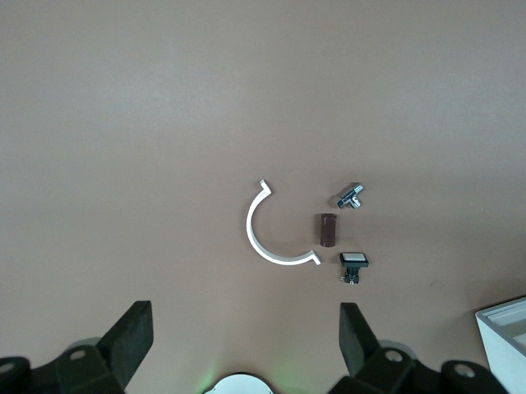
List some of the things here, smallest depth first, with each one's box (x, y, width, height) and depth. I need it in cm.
1. brown cylinder: [321, 213, 16, 34]; 60.5 cm
2. white curved plastic handle: [246, 180, 75, 86]; 63.1 cm
3. white plastic box: [476, 297, 50, 97]; 64.4 cm

